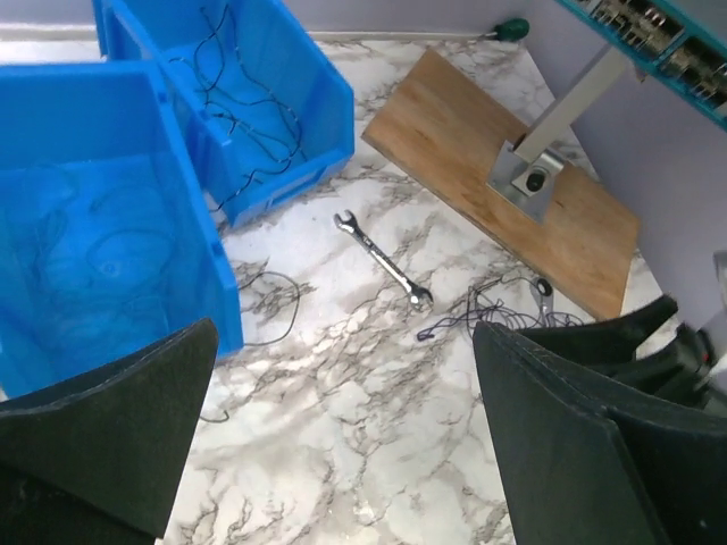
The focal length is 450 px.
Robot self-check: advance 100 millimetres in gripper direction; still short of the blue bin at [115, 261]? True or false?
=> true
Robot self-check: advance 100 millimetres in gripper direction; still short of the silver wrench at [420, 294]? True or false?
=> true
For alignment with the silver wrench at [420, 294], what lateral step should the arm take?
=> 69 millimetres right
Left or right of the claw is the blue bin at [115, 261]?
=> left
